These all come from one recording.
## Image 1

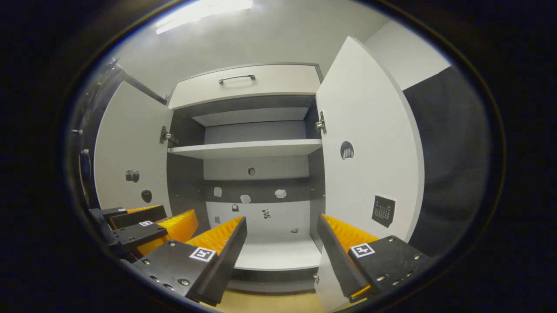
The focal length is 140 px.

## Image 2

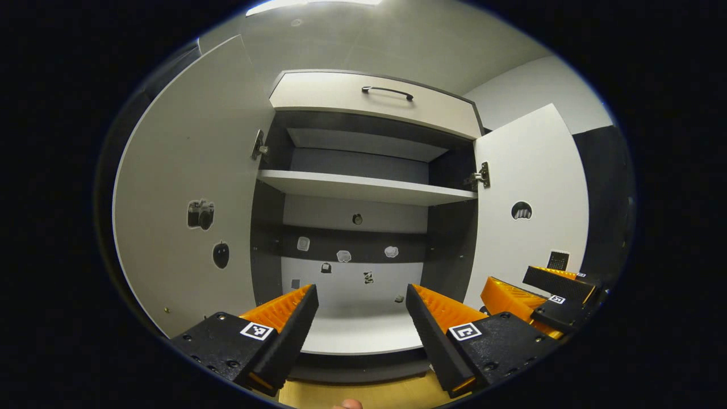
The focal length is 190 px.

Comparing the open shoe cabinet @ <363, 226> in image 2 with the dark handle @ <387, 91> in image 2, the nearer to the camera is the dark handle.
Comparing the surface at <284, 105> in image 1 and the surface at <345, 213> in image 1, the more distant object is the surface at <284, 105> in image 1.
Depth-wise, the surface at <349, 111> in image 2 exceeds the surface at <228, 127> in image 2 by 14 centimeters.
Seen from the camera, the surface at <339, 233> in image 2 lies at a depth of 57 centimeters.
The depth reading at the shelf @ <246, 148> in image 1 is 36 centimeters.
